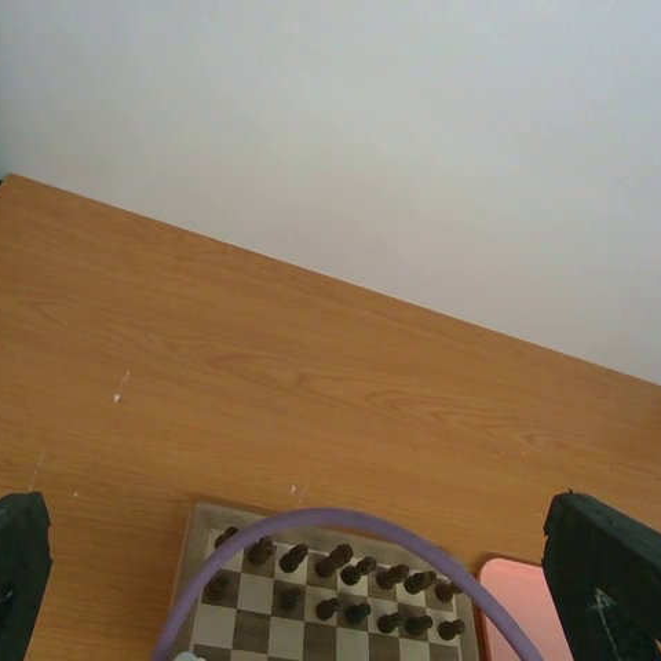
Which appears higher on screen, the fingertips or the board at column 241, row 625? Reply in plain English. In the image, the fingertips appear higher than the board at column 241, row 625.
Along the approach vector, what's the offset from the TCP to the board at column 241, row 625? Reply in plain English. Depth-wise, along the approach, the board at column 241, row 625 lies in front of the fingers by 8.9 inches.
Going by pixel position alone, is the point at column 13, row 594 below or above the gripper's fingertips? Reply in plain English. The point at column 13, row 594 appears below the gripper's fingertips in the image.
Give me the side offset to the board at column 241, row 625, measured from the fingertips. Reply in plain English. To line the gripper up with the board at column 241, row 625, it needs to move 1.8 inches to the left.
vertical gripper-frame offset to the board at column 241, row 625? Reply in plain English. In the gripper frame, the vertical correction needed to align with the board at column 241, row 625 is 13.1 inches down.
